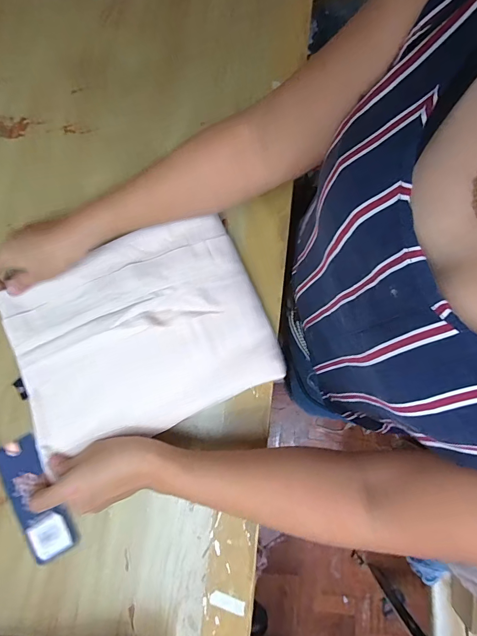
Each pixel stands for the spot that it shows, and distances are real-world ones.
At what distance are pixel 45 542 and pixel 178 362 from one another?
0.222 m

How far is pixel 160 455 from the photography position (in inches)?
13.23

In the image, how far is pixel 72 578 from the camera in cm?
38.3

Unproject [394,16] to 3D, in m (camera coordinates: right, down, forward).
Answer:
(0.090, -0.175, 0.195)

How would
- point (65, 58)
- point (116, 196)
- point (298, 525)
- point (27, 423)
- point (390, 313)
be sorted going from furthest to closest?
1. point (65, 58)
2. point (27, 423)
3. point (116, 196)
4. point (298, 525)
5. point (390, 313)

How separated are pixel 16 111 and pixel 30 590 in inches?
21.03

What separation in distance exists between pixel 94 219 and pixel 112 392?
17.0 cm

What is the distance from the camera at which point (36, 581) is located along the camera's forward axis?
382 mm

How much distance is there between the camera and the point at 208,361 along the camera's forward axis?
36.8 cm

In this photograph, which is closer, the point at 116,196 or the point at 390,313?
the point at 390,313

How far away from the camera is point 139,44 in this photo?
1.532 feet

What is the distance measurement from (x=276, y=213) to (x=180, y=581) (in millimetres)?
397

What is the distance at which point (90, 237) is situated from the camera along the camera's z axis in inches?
13.90

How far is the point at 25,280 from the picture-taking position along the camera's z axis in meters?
0.375

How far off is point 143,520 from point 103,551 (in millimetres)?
48

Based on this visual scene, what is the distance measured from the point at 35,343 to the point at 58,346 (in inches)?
1.09

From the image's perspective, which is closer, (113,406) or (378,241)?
(378,241)

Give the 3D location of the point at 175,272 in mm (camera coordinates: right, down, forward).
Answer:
(-65, -49, 379)

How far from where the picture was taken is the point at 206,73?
45.8 cm

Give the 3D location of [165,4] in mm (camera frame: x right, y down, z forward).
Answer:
(-100, -432, 472)

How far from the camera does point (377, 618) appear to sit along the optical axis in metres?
1.195

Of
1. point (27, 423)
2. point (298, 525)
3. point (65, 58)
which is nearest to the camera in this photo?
point (298, 525)

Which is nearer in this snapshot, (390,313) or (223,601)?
(390,313)
